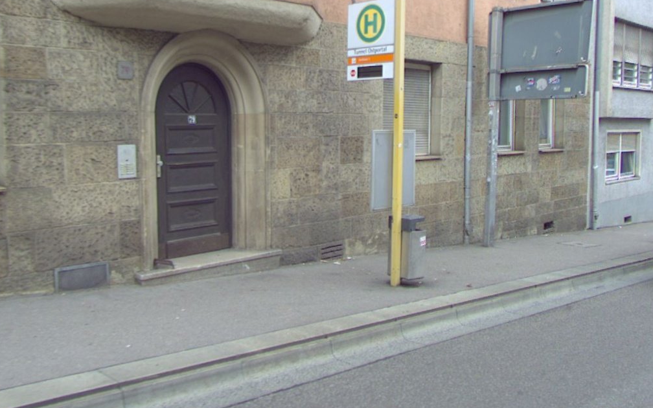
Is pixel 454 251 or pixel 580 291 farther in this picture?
pixel 454 251

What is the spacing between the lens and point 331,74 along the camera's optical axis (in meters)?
8.90

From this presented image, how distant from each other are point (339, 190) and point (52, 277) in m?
4.34

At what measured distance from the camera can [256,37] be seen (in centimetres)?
771

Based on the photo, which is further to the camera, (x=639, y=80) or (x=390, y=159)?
(x=639, y=80)

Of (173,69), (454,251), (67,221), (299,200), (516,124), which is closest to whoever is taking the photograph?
(67,221)

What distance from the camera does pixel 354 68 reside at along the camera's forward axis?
7904 mm

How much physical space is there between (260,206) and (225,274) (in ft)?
3.43

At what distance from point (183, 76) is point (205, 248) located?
204cm

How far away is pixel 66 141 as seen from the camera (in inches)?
238

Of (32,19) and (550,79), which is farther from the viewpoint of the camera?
(550,79)

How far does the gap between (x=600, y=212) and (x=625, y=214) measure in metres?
2.09

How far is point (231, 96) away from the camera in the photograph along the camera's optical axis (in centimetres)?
793

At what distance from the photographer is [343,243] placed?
930cm

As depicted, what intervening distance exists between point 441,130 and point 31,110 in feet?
23.4

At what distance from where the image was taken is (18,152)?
571 cm

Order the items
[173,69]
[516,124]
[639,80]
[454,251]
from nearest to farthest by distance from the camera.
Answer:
[173,69], [454,251], [516,124], [639,80]

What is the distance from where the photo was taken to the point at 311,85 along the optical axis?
8.59 m

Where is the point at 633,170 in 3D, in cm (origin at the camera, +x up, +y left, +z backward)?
(92, -823, -1853)

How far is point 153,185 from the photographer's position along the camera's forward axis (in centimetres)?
699

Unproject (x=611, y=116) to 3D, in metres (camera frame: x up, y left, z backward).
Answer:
(2.08, -6.95, -16.72)

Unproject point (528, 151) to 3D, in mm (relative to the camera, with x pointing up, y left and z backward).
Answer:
(1022, -4019, -13462)

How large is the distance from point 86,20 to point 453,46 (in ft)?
22.3
